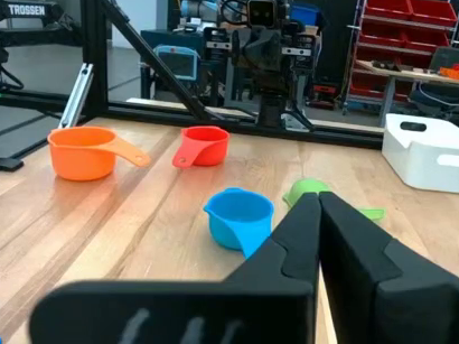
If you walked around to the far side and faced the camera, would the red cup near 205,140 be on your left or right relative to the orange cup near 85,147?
left

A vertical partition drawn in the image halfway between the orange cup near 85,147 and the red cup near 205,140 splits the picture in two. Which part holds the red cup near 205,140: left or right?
right

